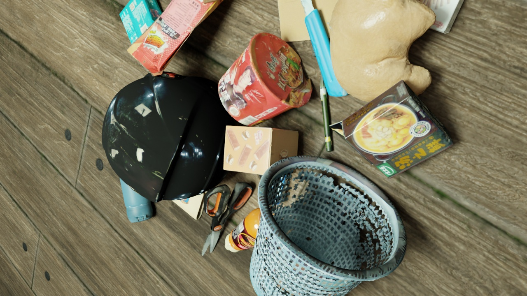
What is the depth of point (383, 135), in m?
0.52
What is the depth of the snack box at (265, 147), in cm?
65.4
